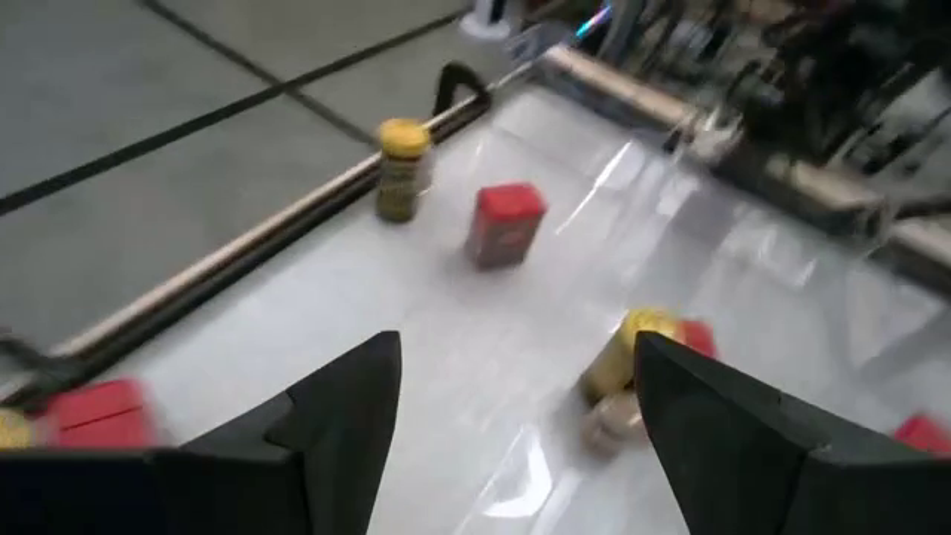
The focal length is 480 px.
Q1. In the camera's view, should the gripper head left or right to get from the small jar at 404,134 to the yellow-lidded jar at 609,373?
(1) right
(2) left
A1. (1) right

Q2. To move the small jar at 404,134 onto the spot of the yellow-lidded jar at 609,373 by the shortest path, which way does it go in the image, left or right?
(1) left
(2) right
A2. (2) right

